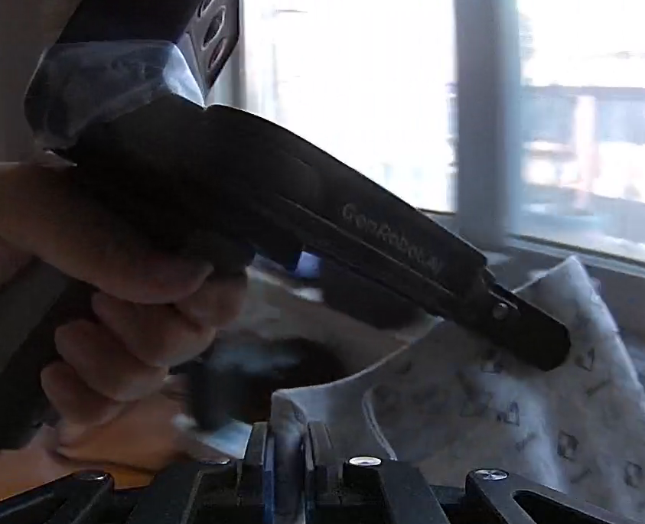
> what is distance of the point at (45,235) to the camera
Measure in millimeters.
149 mm
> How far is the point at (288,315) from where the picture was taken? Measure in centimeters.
66.6 cm
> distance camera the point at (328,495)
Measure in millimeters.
92 mm
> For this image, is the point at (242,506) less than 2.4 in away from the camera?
no
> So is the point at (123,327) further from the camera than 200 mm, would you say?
no
